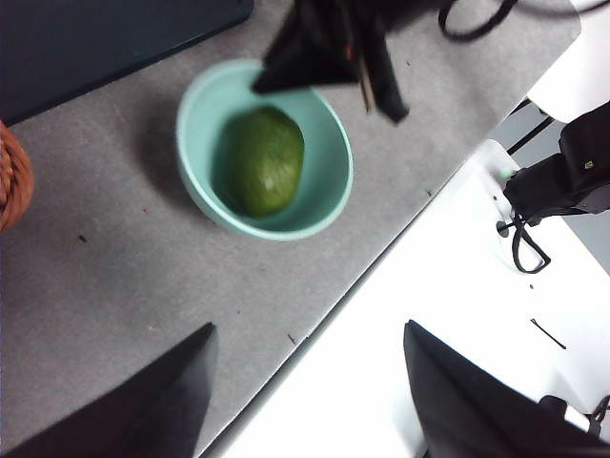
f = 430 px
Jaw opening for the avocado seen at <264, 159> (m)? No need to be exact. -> roughly 0.05 m
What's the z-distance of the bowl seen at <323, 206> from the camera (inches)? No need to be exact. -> roughly 13 in
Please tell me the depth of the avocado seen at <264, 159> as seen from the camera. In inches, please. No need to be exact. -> roughly 12 in
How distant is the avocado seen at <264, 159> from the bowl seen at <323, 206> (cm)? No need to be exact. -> roughly 6 cm
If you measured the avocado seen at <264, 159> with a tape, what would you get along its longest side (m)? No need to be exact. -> roughly 0.08 m
